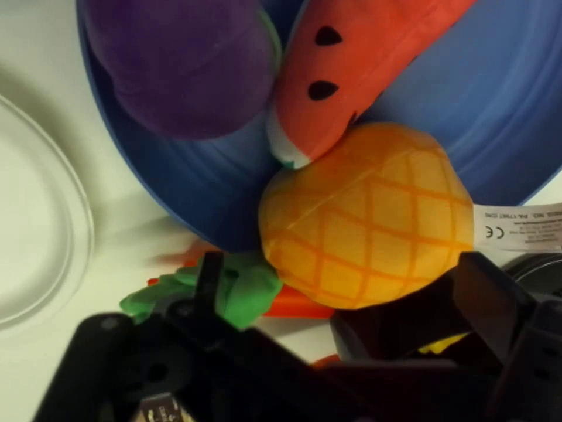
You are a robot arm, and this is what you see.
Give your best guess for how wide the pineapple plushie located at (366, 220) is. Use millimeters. 94 mm.
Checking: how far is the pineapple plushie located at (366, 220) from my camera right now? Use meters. 0.189 m.
